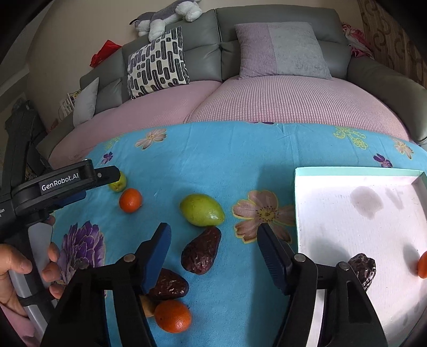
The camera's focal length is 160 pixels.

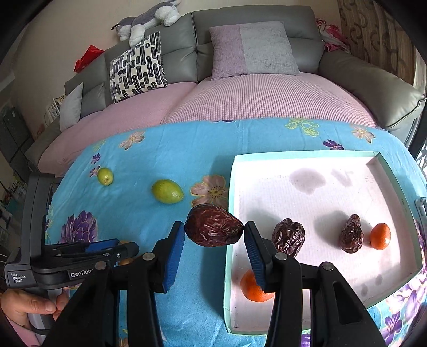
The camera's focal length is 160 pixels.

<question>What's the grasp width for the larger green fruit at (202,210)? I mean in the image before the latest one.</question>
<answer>4.9 centimeters</answer>
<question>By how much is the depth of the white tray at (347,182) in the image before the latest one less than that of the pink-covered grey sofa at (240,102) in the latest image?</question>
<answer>26.9 centimeters</answer>
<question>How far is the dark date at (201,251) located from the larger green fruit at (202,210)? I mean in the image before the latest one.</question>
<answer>4.6 centimeters</answer>
